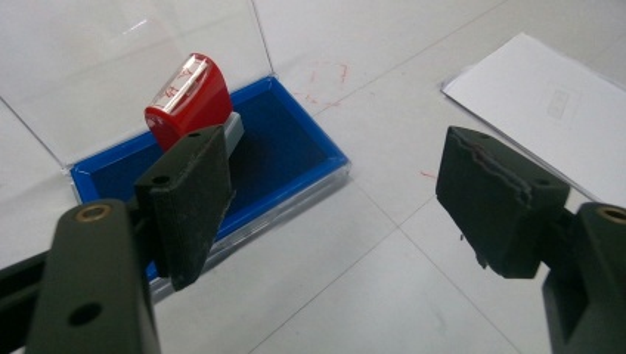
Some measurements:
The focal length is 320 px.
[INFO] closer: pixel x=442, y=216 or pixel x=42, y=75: Pixel x=442, y=216
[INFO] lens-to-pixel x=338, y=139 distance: 21 cm
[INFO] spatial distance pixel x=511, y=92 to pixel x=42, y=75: 34 cm
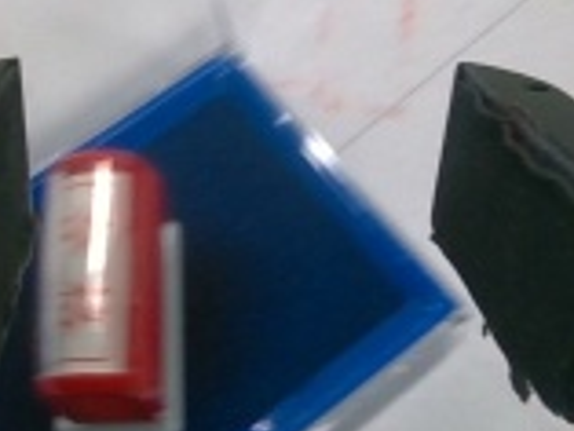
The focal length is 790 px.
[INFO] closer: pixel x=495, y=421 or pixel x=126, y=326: Pixel x=126, y=326
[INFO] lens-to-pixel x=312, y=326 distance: 17 cm
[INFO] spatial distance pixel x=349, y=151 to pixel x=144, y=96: 6 cm
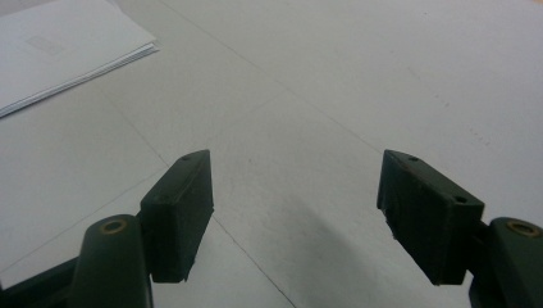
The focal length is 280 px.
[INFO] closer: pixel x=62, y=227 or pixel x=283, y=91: Pixel x=62, y=227
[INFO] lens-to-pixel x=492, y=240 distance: 6 cm
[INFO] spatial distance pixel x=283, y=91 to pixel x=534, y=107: 17 cm
